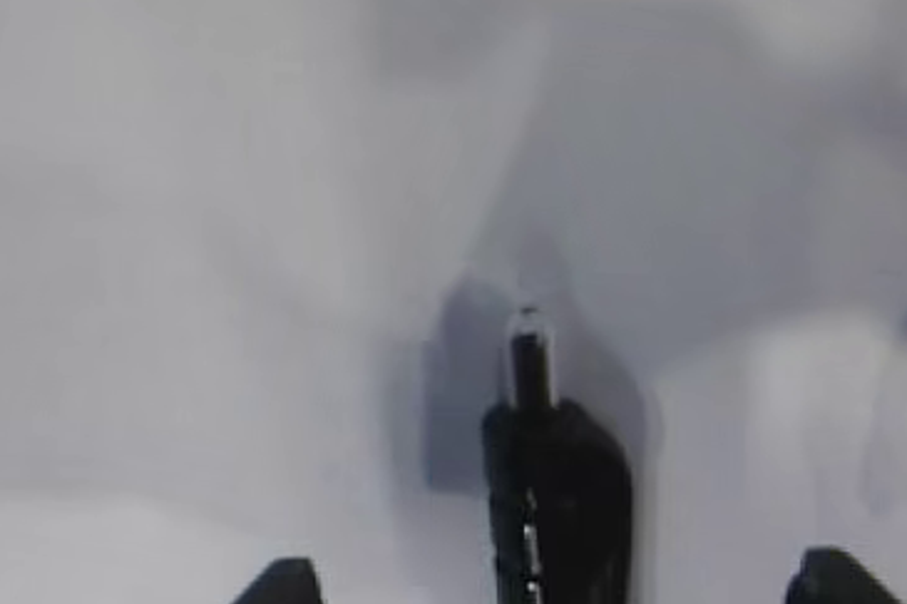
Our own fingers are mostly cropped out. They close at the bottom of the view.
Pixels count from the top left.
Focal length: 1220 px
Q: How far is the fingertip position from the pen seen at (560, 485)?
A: about 13mm
